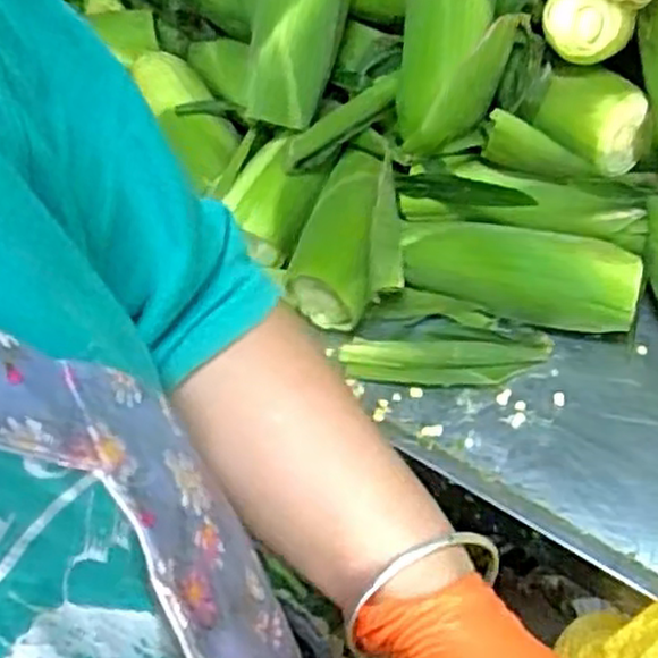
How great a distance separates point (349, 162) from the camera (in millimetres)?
722

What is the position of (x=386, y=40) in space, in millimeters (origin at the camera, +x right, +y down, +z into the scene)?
(56, -277, 799)

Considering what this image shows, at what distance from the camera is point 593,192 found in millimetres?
638

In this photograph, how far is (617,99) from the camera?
0.602 meters

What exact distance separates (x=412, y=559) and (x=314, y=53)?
2.272 ft

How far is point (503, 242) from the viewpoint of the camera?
664 mm

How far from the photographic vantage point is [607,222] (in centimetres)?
63.6

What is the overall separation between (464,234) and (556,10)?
183mm

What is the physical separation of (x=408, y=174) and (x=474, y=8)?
0.152m

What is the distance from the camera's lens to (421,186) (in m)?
0.671

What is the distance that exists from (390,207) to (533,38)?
175mm

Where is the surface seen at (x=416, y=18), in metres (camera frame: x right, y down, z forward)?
(0.081, -0.287, 0.765)

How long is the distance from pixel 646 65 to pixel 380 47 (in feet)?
0.904

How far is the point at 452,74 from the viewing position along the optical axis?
2.322 ft

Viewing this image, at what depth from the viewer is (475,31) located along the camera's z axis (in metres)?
0.696

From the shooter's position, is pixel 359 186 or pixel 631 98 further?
pixel 359 186

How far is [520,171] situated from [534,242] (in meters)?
0.059

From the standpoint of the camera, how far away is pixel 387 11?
0.797 metres

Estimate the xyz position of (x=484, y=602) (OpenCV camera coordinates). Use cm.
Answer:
(5.9, 10.2, 31.7)
